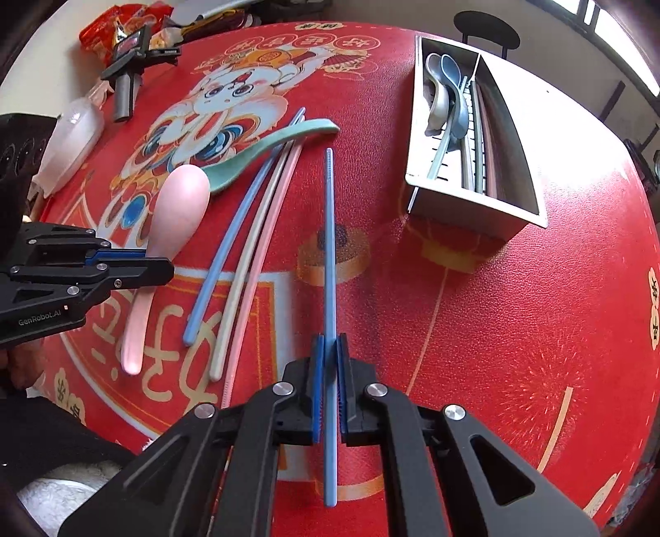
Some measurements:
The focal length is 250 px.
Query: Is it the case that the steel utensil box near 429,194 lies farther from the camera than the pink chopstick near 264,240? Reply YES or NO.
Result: NO
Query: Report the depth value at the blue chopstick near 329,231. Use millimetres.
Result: 149 mm
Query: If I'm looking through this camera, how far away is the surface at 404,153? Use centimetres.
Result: 18.3 cm
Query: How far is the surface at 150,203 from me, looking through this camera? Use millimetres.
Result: 197 mm
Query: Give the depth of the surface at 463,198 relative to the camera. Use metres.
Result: 0.121 m
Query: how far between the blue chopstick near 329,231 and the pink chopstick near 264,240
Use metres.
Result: 0.046 m
